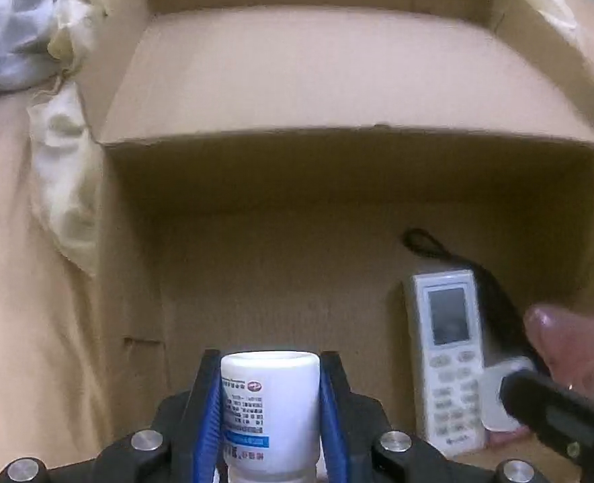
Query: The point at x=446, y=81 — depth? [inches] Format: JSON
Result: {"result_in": 8.3}
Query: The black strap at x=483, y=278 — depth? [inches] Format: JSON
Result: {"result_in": 10.4}
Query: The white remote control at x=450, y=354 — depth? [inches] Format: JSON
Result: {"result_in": 9.3}
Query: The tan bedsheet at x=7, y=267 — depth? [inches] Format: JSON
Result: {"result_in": 10.5}
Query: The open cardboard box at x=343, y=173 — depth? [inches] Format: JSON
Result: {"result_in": 8.5}
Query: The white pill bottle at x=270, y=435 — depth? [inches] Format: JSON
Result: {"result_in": 3.7}
